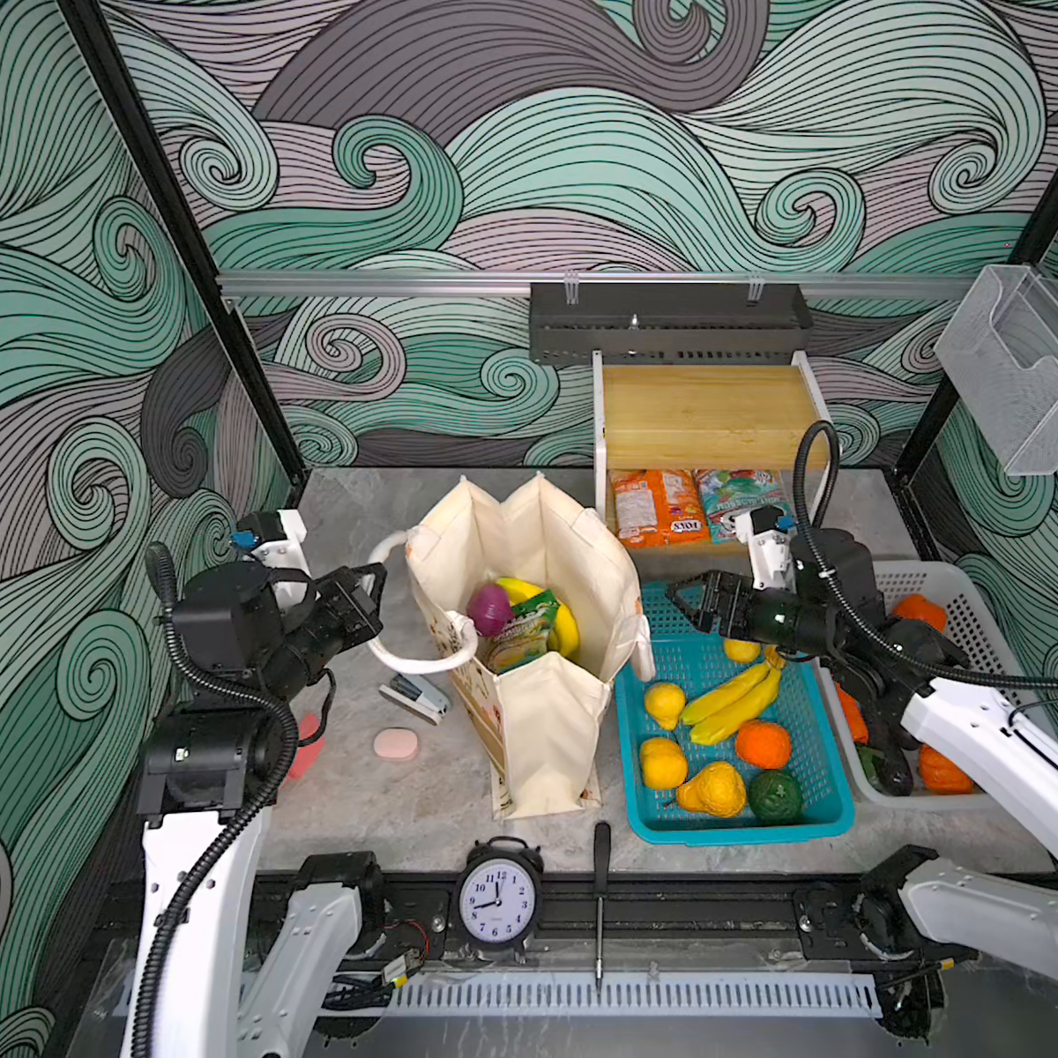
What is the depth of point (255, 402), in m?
1.115
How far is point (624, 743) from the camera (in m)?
0.788
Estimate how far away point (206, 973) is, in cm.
38.0
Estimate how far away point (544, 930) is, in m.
0.754
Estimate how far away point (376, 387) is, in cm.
114.0
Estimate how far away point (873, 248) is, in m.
0.942
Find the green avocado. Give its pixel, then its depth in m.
(774, 793), 0.797 m
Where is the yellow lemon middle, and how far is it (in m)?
(666, 703), 0.884 m
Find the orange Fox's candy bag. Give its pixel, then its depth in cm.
(654, 508), 93.0 cm
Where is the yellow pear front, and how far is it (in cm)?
(717, 788), 79.3 cm
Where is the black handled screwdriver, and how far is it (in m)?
(602, 835), 0.809 m
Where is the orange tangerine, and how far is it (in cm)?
(761, 743), 83.3 cm
